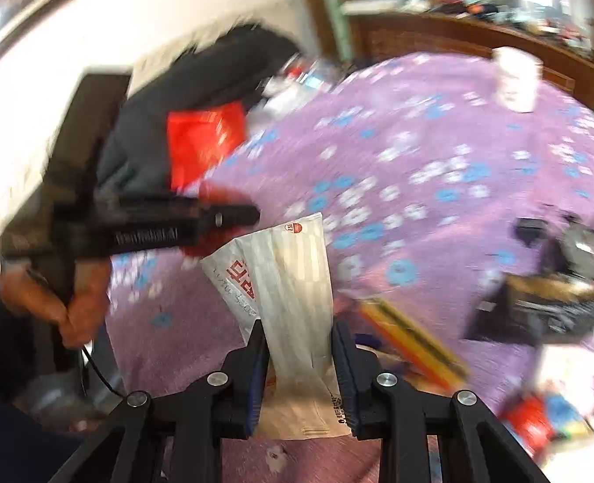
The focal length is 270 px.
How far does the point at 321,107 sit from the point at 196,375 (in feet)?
1.399

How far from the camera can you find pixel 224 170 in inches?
14.82

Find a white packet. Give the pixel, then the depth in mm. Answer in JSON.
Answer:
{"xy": [289, 301], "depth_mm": 110}

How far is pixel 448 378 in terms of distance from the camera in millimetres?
133

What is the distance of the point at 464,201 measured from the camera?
9.37 inches

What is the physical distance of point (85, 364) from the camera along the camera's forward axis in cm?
64.2

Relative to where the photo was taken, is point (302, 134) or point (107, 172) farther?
point (107, 172)

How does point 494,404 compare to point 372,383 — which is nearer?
point 372,383

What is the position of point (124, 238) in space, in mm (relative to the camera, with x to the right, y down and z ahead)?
(-81, -2, 108)

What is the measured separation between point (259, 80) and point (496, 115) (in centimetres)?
107.5

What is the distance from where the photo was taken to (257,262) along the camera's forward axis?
11.7 cm

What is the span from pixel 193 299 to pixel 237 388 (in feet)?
0.650

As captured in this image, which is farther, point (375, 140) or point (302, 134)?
point (302, 134)

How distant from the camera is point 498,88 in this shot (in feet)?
1.081

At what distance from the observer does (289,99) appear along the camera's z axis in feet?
3.225

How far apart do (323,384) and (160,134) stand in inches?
43.73

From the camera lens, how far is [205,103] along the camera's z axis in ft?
3.303

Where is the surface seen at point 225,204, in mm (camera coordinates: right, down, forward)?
(-48, -25, 177)
